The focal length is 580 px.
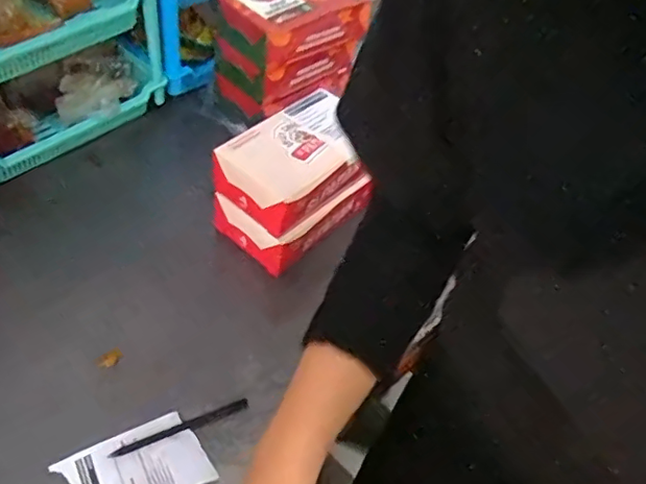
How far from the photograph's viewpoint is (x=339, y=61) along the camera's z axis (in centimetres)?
86.9

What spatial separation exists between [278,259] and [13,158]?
0.370m

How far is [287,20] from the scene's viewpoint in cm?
72.2

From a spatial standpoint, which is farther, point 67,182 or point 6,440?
point 67,182

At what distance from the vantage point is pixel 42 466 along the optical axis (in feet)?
1.674

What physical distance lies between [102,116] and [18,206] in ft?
0.556

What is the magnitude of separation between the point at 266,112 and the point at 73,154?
0.924ft

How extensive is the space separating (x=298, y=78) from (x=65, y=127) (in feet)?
1.100

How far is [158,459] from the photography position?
530mm

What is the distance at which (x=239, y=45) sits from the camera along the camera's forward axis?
89.6 cm

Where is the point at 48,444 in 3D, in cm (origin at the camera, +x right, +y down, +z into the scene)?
(-26.0, 19.3, 52.4)

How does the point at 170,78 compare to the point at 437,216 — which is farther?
the point at 170,78

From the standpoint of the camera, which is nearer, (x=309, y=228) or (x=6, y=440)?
(x=6, y=440)

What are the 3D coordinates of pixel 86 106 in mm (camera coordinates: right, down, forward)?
(-330, -188, 776)

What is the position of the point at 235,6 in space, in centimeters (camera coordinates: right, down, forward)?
(-11.5, -30.3, 74.4)

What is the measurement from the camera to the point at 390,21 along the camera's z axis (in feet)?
1.177

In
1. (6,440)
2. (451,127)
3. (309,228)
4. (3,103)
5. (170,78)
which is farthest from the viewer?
(170,78)

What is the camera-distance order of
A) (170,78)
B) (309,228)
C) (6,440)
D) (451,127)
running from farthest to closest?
(170,78) → (309,228) → (6,440) → (451,127)

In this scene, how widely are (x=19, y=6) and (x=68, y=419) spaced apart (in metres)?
0.509

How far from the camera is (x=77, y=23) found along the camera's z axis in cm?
66.3

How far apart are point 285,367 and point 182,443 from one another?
0.132 metres

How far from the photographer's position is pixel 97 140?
816 millimetres

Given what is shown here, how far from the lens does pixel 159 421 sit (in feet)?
1.827
